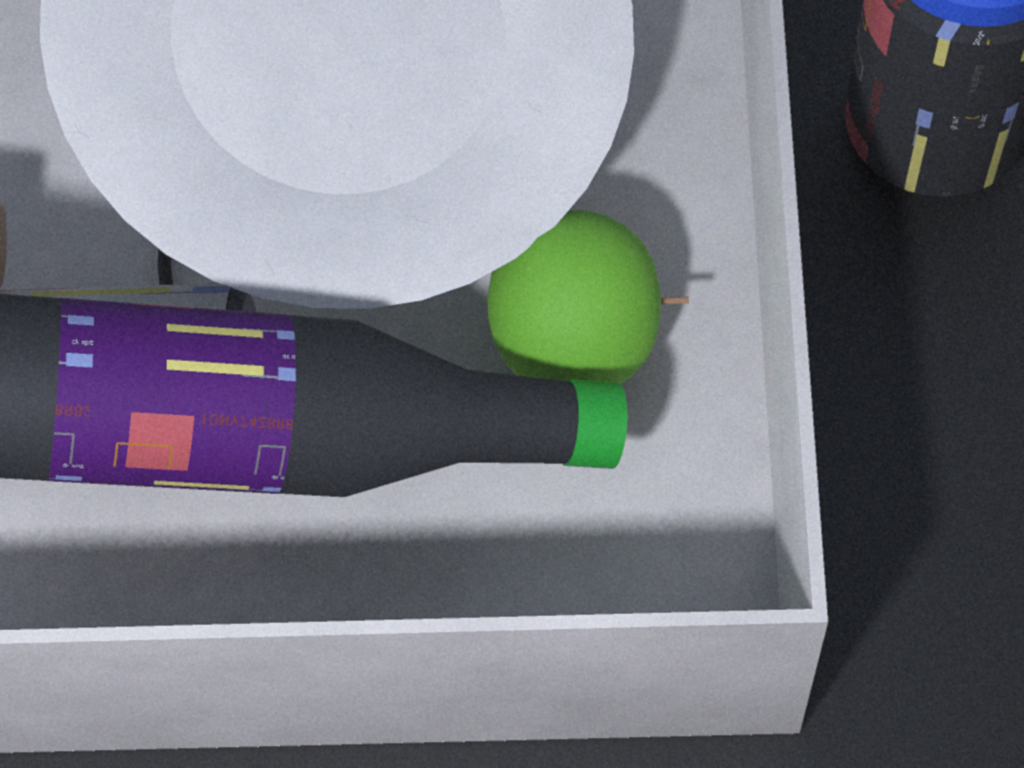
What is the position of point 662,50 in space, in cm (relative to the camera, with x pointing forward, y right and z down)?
(91.5, 6.0, -13.3)

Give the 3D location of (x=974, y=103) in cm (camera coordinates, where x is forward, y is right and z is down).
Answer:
(82.0, 16.5, -10.0)

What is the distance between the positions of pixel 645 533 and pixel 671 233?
4.86 inches

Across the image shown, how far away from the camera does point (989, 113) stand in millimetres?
828

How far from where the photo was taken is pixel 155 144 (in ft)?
2.651

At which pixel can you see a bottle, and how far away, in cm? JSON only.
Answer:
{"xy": [267, 402], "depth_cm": 73.7}

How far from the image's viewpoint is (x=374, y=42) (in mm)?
833

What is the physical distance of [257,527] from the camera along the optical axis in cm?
83.8

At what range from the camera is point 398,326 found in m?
0.869

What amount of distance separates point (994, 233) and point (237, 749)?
345mm

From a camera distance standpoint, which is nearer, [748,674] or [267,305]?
[748,674]

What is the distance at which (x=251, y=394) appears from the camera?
73.6cm

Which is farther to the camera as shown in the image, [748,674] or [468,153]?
[468,153]

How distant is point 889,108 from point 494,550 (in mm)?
217

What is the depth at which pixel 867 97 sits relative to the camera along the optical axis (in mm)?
854

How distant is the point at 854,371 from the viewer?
0.858 metres

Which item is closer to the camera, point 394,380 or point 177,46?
point 394,380

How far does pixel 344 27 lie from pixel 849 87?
0.196 meters
